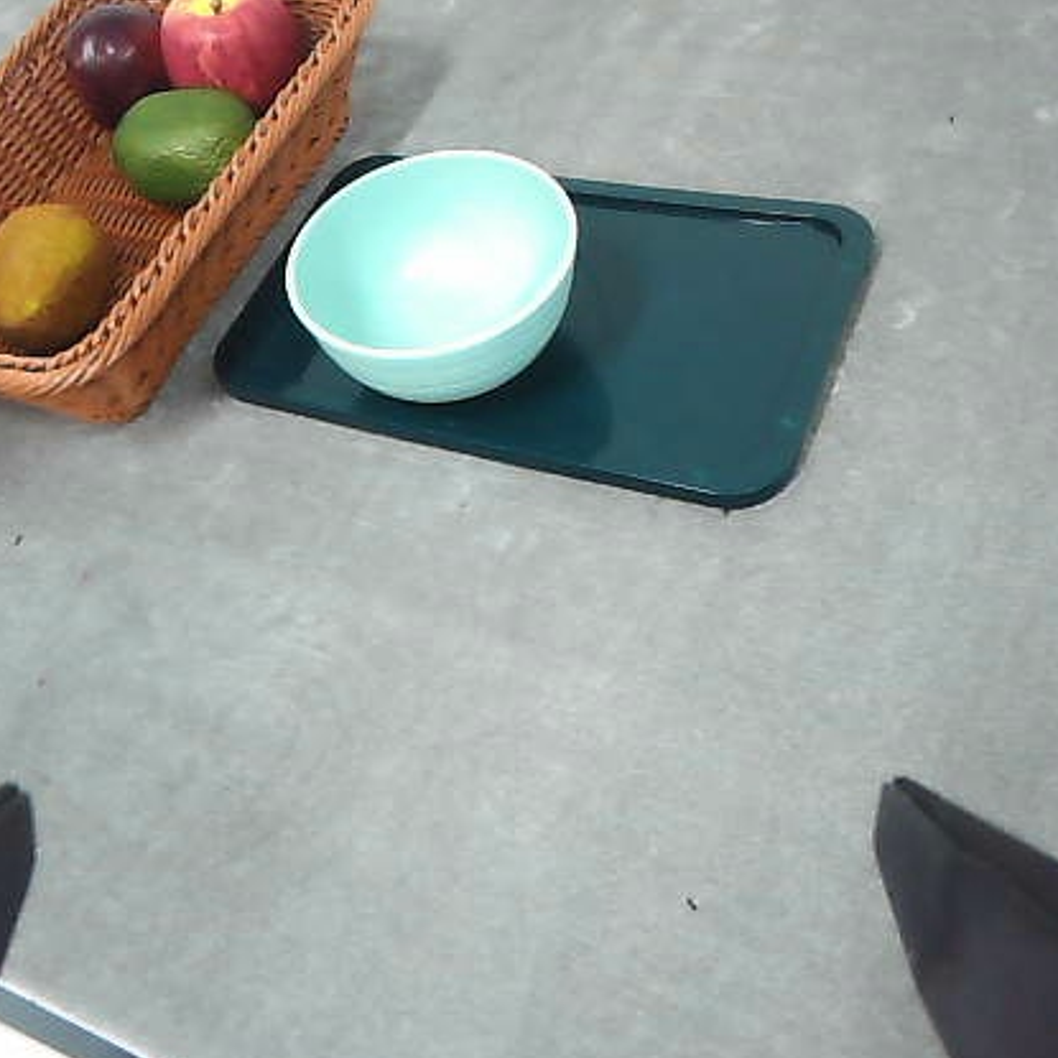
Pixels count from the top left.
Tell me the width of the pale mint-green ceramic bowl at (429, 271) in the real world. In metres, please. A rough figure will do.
0.12 metres.
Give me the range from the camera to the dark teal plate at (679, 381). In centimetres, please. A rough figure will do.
47 centimetres.
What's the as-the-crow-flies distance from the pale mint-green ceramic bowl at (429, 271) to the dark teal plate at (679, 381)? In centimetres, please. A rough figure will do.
12 centimetres.
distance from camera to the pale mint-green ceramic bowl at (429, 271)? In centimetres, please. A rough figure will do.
51 centimetres.
